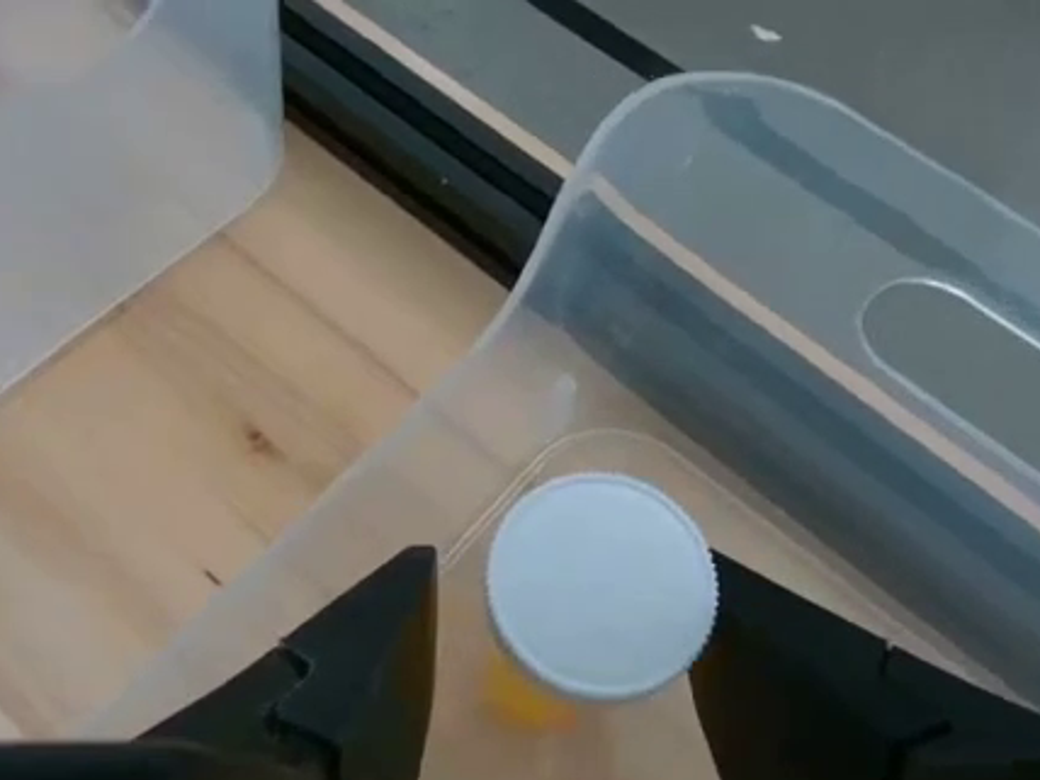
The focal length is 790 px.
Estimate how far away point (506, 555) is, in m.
0.079
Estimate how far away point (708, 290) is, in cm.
14.1
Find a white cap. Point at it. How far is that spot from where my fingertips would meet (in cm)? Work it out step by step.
Where the fingertips would meet: pixel (573, 577), depth ≈ 10.9 cm
White cap: pixel (603, 586), depth ≈ 7.7 cm
Ahead = object depth − fingertip depth = 7.7 − 10.9 = -3.2 cm
Right of the fingertips ≈ 0.0 cm
Down from the fingertips ≈ -0.4 cm
Total distance = √(ahead² + right² + down²) = √((-3.2)² + 0.0² + (-0.4)²) = 3.2 cm
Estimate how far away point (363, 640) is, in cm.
7.5
